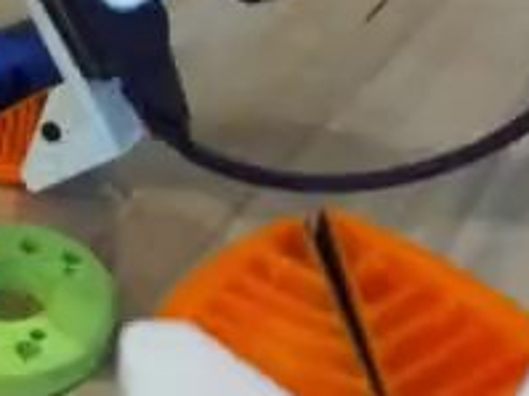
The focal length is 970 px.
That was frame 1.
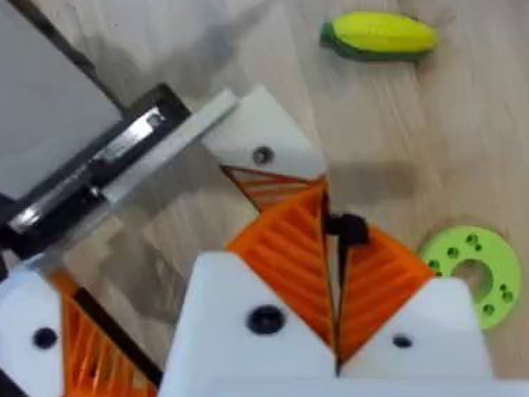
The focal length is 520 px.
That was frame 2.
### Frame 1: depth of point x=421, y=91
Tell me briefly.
23.8 inches or so.

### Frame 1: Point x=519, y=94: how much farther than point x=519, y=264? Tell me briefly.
Just about 5.4 inches.

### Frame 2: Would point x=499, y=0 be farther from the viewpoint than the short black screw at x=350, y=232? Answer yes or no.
Yes.

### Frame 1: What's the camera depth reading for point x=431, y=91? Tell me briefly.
23.9 inches or so.

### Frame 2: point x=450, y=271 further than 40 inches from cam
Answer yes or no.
No.

